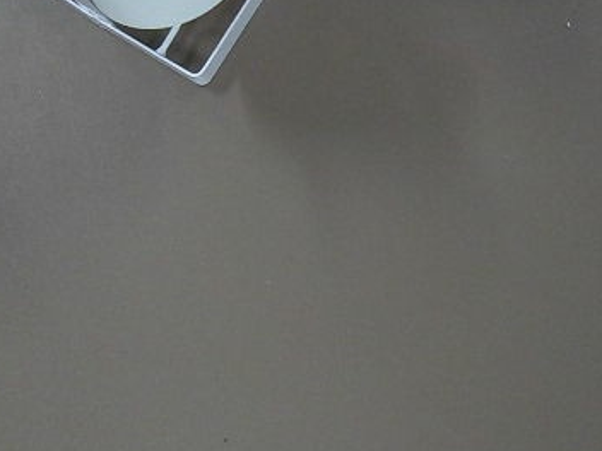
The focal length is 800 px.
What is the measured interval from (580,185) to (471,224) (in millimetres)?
56

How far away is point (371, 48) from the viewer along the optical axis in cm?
40.8

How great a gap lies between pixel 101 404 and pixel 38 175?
0.124 meters

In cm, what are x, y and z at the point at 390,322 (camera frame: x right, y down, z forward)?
(4.4, 4.7, 38.7)

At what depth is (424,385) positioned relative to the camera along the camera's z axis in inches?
14.98

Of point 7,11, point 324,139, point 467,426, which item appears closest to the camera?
point 467,426

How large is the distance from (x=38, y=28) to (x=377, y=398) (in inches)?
10.52

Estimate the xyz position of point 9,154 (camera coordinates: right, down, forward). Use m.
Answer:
(-0.155, -0.038, 0.429)

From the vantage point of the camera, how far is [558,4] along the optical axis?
397 mm

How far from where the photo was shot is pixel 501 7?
0.401 metres

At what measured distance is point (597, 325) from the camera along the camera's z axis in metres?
0.372

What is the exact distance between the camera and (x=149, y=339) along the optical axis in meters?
0.404

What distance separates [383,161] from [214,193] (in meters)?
0.088

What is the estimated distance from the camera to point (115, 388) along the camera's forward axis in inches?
15.87

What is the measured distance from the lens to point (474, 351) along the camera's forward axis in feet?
1.244

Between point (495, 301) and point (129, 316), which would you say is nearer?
point (495, 301)

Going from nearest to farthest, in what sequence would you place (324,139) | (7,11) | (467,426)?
(467,426) → (324,139) → (7,11)

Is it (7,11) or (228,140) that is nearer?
(228,140)

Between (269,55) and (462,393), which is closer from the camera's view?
(462,393)

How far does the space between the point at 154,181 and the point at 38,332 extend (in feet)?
0.318

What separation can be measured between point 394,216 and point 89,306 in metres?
0.162

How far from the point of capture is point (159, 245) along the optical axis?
1.345 ft

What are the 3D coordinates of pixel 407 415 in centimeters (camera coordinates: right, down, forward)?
(5.1, 9.2, 38.0)
